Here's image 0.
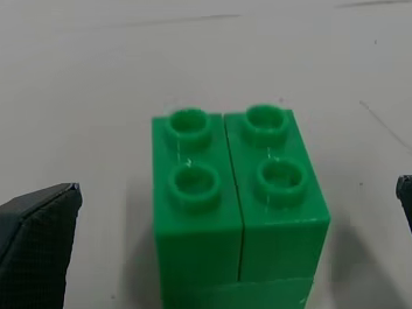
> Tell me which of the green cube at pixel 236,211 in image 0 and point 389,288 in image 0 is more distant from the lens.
point 389,288 in image 0
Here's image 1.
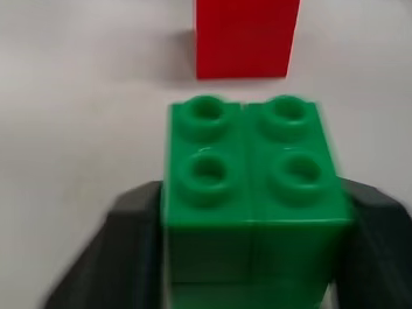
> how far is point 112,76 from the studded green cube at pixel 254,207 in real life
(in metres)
~0.094 metres
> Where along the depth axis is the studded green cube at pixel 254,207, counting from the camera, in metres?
~0.081 metres
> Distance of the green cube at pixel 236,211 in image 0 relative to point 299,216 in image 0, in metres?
~0.012 metres
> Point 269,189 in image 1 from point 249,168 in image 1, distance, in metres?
~0.006 metres
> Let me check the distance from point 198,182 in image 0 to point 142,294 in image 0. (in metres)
~0.037 metres
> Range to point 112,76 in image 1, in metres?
~0.157 metres
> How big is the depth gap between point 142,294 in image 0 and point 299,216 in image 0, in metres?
~0.025 metres
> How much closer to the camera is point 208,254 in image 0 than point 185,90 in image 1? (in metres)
0.066 metres
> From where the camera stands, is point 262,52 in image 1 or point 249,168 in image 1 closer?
point 249,168 in image 1
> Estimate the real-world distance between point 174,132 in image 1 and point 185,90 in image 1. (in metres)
~0.061 metres
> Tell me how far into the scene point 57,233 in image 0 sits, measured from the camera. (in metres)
~0.088 metres
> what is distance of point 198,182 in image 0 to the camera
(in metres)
~0.091 metres
